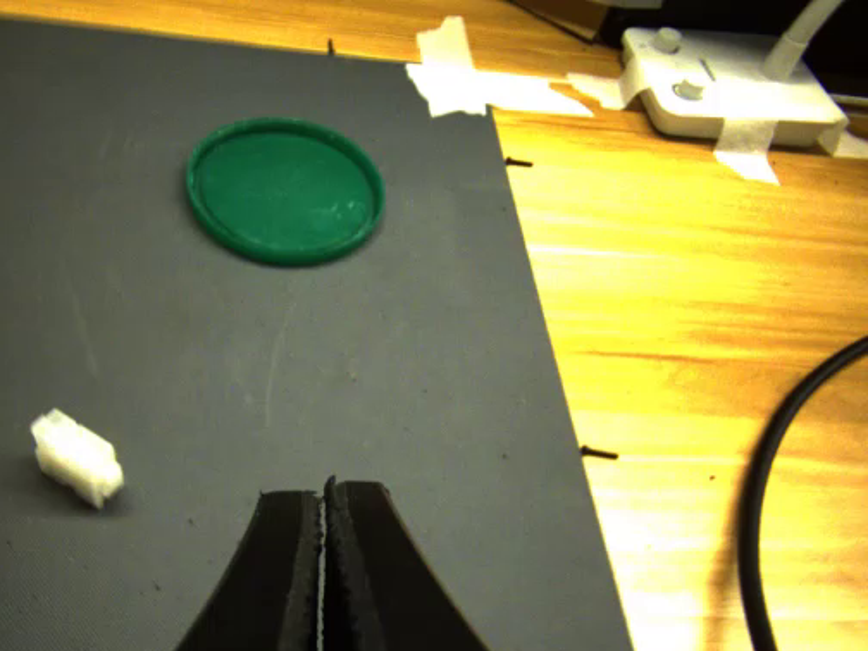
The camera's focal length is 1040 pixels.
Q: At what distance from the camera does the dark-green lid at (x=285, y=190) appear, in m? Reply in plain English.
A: The camera sees the dark-green lid at (x=285, y=190) at a depth of 0.421 m.
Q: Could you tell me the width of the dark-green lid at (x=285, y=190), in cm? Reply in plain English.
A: In reality, the dark-green lid at (x=285, y=190) is 7.7 cm wide.
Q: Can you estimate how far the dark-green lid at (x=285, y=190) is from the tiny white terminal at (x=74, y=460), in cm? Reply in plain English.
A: The Euclidean distance from the tiny white terminal at (x=74, y=460) to the dark-green lid at (x=285, y=190) measures 16.6 cm.
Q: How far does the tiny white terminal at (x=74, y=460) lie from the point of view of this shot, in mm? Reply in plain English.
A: The camera is separated from the tiny white terminal at (x=74, y=460) by 304 mm.
